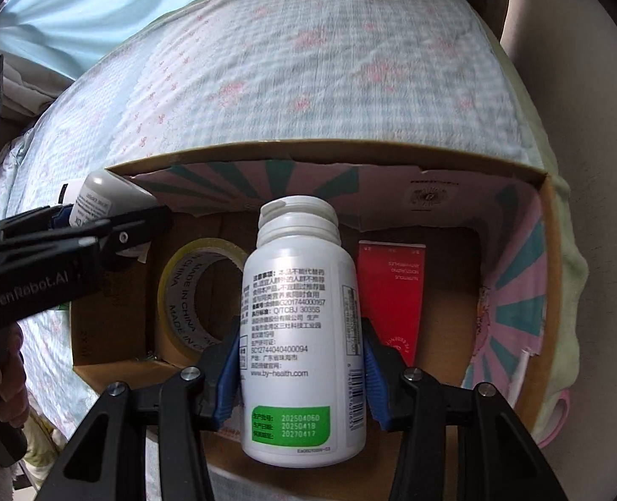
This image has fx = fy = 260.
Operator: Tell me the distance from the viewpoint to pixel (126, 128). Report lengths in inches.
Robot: Around 10.9 in.
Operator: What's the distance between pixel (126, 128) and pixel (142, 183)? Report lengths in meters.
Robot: Around 0.240 m.
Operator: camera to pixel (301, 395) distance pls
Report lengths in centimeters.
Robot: Around 7.4 cm.
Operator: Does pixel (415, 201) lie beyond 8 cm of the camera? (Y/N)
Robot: Y.
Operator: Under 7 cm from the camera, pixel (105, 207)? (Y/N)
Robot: N.
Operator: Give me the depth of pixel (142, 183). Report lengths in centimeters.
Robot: Around 14.7 cm.
